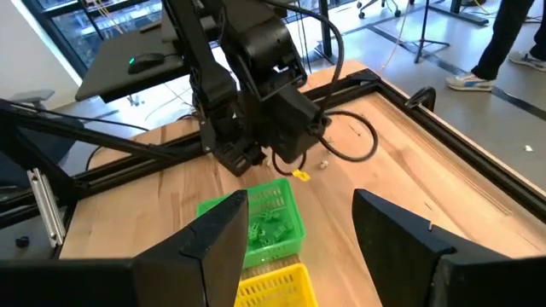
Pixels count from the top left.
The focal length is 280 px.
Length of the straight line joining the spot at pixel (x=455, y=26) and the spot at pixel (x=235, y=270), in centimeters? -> 335.8 cm
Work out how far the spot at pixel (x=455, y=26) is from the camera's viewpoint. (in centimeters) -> 266.5 cm
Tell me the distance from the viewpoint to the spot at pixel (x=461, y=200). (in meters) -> 0.412 m
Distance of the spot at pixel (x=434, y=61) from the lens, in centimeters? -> 229.5 cm
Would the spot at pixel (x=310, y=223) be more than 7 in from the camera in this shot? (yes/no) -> yes
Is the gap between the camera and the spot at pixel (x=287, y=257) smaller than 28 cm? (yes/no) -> no
